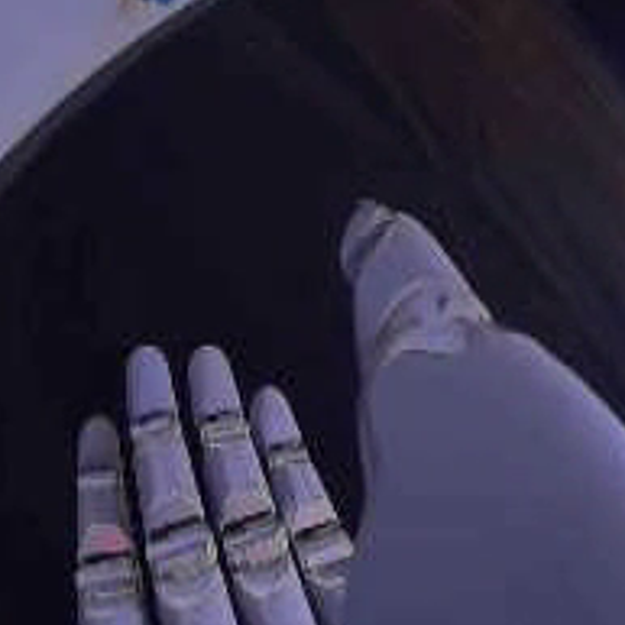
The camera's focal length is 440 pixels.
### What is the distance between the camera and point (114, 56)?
~9 in

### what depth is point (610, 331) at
~44 in

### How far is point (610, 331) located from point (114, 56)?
~53 in

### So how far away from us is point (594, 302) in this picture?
~44 in

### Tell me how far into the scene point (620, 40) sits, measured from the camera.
~81 in

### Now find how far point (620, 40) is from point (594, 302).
~73 in

